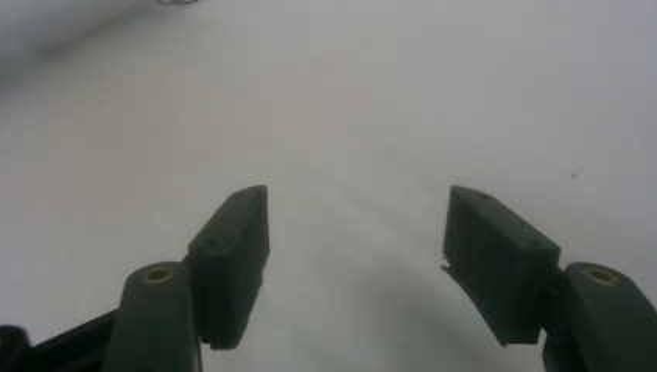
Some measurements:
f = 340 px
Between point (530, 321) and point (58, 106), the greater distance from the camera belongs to point (58, 106).
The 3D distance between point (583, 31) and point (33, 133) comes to 39.0 centimeters.
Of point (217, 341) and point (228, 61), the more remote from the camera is point (228, 61).
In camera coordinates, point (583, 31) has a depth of 22.5 centimeters.
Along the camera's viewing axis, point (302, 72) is 24.1 centimeters out.
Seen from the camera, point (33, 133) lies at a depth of 24.4 centimeters.
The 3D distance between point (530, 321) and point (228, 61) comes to 25.7 centimeters.
